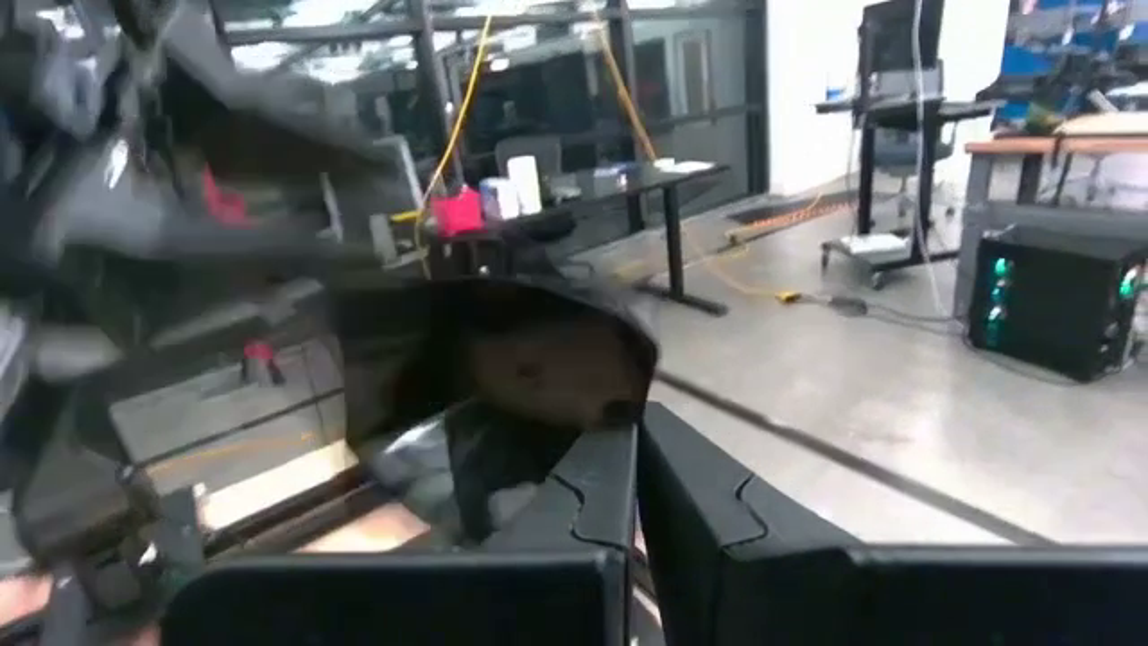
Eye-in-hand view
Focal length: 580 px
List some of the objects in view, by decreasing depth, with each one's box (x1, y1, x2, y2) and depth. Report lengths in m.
1. yellow cable: [612, 194, 838, 280], 4.036 m
2. black office chair: [874, 126, 956, 217], 3.332 m
3. black rolling cart: [816, 0, 994, 289], 2.981 m
4. black desk: [816, 97, 996, 285], 2.966 m
5. black desk: [508, 163, 728, 316], 2.791 m
6. white cylindrical container: [508, 156, 542, 215], 2.414 m
7. white cylindrical container: [481, 178, 520, 221], 2.361 m
8. pink container: [430, 187, 484, 237], 2.327 m
9. black computer tower: [967, 226, 1146, 382], 2.166 m
10. wooden workbench: [954, 113, 1148, 314], 2.079 m

